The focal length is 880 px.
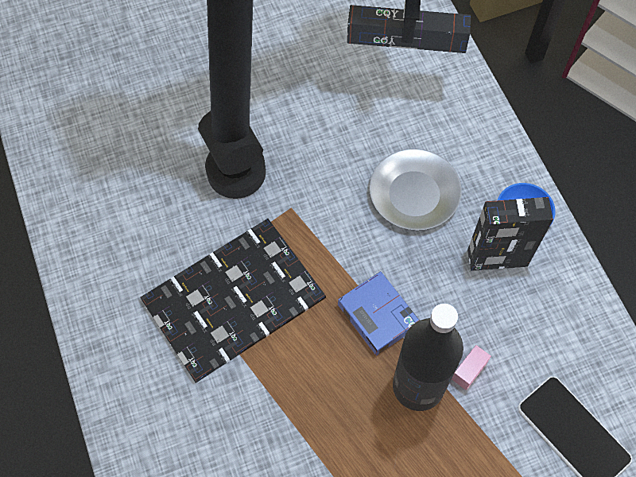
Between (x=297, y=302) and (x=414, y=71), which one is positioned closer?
(x=297, y=302)

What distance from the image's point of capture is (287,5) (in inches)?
61.84

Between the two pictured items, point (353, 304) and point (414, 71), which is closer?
point (353, 304)

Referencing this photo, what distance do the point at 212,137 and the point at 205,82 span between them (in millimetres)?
233

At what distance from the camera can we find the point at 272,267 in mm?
1349

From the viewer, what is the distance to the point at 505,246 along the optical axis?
1.277 m

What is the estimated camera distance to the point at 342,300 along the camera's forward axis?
51.49 inches

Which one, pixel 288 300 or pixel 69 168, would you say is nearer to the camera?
pixel 288 300

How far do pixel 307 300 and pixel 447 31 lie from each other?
0.448 m

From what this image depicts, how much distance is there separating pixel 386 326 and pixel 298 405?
0.172 meters

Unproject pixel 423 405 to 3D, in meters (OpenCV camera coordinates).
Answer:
(0.148, 0.233, 1.233)

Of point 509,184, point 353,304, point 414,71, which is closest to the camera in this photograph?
point 353,304

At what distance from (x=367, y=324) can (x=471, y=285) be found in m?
0.180

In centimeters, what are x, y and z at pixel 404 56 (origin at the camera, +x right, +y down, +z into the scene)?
(14.9, -31.6, 152.4)

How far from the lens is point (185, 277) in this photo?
1.343 metres

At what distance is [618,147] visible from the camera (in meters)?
2.389

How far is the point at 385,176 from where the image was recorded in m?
1.412

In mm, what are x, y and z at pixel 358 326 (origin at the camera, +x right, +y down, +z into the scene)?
(60, 129, 1292)

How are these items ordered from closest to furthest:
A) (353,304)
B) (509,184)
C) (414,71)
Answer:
(353,304), (509,184), (414,71)

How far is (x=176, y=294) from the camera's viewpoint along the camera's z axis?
133.1 cm

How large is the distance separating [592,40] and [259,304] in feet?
4.737

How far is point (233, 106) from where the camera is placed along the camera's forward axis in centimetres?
121.2

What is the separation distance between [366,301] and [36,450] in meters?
1.121
